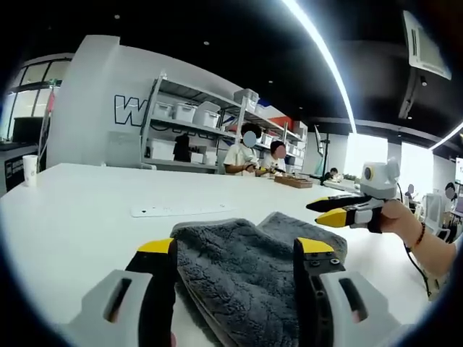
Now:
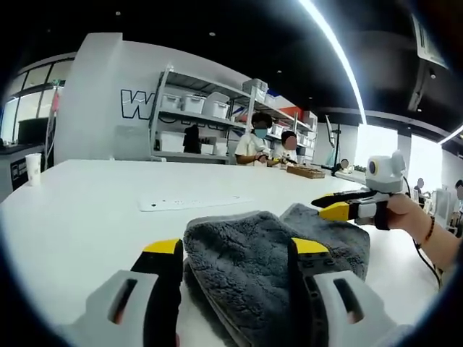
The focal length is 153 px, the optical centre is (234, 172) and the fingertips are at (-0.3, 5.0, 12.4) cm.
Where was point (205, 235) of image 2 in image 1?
[187, 237]
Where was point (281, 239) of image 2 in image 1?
[255, 243]
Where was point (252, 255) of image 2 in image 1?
[228, 256]
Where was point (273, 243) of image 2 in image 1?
[247, 247]
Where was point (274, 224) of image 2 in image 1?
[250, 230]
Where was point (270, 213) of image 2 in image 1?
[246, 220]
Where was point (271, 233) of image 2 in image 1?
[247, 238]
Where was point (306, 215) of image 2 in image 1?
[284, 223]
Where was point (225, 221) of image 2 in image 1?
[205, 226]
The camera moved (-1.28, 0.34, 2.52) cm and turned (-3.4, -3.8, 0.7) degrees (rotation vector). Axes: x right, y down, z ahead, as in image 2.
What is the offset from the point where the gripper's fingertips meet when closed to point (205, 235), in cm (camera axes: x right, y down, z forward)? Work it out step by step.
Match in image 1: (187, 237)
Lens distortion: small
Corrected for the turn = (187, 237) rotated by (3.4, 3.8, -0.7) degrees = (200, 226)
Parallax in y = 226 − 235 = -9 px, too small to triangulate
Depth ≈ 12.8 cm
Right of the camera ≈ -2.6 cm
Down from the camera ≈ 5.6 cm
Offset = (right, down, depth) − fingertips = (-2.6, 5.6, 12.8) − (-0.3, 5.0, 12.4) = (-2.3, 0.6, 0.4) cm
Between the fingers? maybe
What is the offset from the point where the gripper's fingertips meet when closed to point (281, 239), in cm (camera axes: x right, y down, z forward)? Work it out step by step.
Match in image 1: (255, 243)
Lens distortion: too large to triangulate
Depth ≈ 14.7 cm
Right of the camera ≈ 5.0 cm
Down from the camera ≈ 7.1 cm
Offset = (right, down, depth) − fingertips = (5.0, 7.1, 14.7) − (-0.3, 5.0, 12.4) = (5.3, 2.1, 2.3) cm
Between the fingers? no
